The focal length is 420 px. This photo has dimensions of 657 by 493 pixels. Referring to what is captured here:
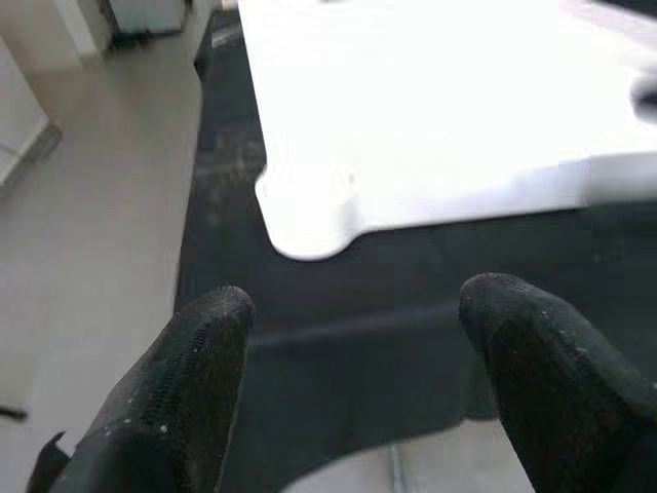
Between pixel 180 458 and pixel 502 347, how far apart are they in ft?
0.20

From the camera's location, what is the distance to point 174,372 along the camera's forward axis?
0.07 m

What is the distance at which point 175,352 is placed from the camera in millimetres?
70

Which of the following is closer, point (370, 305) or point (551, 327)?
point (551, 327)

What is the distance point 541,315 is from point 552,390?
13 millimetres

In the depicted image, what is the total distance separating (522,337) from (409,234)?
6.27 inches

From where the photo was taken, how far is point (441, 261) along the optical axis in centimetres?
21.5

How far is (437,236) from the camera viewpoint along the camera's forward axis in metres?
0.23

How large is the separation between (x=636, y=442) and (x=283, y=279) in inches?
6.68

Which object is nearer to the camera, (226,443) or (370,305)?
(226,443)

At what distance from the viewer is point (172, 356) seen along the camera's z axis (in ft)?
0.23

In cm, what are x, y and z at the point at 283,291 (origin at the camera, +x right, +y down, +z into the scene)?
(-2.4, 2.1, 20.6)

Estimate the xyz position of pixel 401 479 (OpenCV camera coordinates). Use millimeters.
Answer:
(131, 437, 790)

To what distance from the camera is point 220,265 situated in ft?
0.73

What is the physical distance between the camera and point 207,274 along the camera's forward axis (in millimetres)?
220

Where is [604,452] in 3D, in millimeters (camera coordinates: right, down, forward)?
(39, 29, 59)

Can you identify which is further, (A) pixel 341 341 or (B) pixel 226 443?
(A) pixel 341 341

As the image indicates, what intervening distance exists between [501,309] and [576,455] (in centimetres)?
2.8

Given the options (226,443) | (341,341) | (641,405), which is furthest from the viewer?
(341,341)

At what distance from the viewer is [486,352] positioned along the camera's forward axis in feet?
0.29

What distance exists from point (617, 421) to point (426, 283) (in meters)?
0.15

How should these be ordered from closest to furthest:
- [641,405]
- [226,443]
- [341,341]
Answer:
[641,405] → [226,443] → [341,341]

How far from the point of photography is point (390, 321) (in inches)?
7.57
